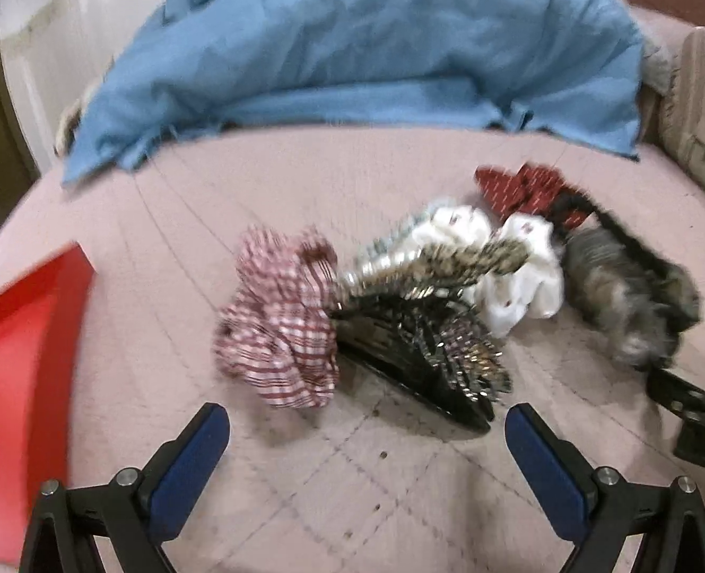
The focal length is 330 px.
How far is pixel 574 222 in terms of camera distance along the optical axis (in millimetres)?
193

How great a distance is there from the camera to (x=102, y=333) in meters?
0.17

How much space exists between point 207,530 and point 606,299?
0.670 ft

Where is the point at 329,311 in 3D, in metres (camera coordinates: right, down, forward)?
(-0.008, 0.009, 0.120)

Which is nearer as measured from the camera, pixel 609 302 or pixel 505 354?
pixel 609 302

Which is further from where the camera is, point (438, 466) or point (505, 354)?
point (505, 354)

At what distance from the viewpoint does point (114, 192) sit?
326 millimetres

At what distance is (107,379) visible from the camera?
0.15m

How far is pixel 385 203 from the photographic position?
24.0 centimetres

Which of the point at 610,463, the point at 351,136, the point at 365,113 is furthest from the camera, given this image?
the point at 365,113

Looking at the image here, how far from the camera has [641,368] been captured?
12.3cm

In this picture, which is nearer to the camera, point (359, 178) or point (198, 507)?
point (198, 507)

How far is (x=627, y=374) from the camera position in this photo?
0.13 m

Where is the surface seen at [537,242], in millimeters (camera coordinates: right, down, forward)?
(92, -24, 145)

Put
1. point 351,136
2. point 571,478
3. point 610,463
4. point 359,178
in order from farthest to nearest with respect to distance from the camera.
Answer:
point 351,136
point 359,178
point 610,463
point 571,478

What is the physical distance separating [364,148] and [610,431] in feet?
1.04

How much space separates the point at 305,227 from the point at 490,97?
0.37m

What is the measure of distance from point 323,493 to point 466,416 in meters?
0.06

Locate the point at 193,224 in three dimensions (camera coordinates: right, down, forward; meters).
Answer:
(-0.131, -0.053, 0.244)

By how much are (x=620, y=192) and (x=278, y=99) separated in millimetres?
447

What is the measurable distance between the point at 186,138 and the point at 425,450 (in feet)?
1.64

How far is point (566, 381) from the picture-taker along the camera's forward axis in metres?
0.13

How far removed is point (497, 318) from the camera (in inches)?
5.33
